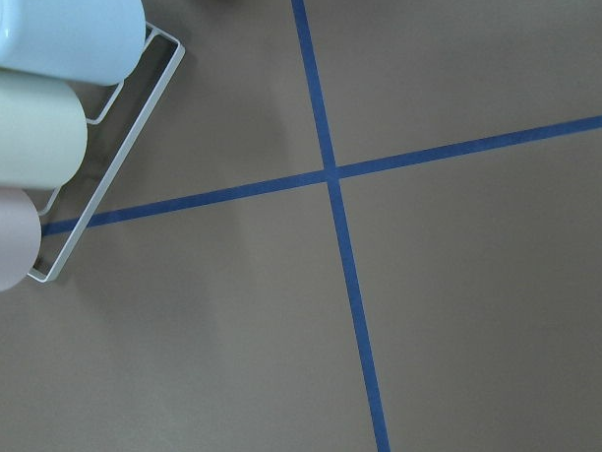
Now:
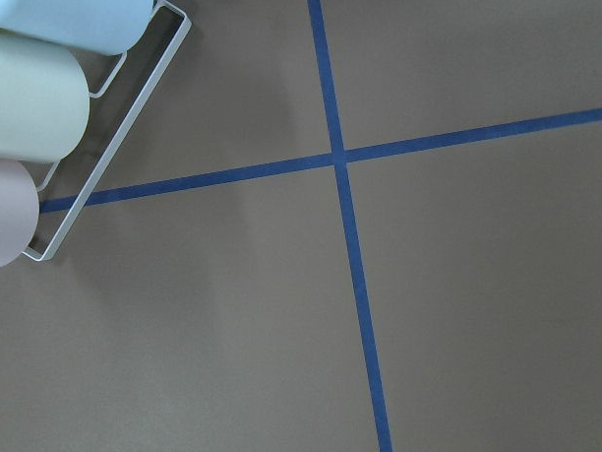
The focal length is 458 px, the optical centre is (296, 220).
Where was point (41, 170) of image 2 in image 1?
[43, 196]
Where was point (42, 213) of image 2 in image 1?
[45, 235]
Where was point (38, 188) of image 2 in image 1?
[41, 213]
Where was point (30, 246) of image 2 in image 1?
[35, 267]
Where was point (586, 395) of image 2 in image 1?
[583, 401]
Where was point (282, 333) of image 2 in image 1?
[281, 347]
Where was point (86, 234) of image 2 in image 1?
[88, 255]
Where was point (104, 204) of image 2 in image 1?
[105, 225]
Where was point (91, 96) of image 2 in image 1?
[90, 123]
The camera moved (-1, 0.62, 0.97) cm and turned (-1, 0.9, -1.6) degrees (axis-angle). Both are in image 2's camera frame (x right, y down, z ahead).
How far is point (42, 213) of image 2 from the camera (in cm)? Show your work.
Same point in image 1: (45, 235)
Lens distortion: small
With the camera's turn undone = (45, 235) rotated by (1, -0.9, 1.6) degrees = (35, 220)
Disparity in x = 35 − 42 = -7 px, too small to triangulate
Estimated depth ≈ 37.1 cm
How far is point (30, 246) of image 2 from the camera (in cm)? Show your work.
Same point in image 1: (35, 267)
Lens distortion: small
With the camera's turn undone = (35, 267) rotated by (1, -0.9, 1.6) degrees = (25, 252)
Disparity in y = 252 − 246 = 6 px, too small to triangulate
Estimated depth ≈ 37.1 cm
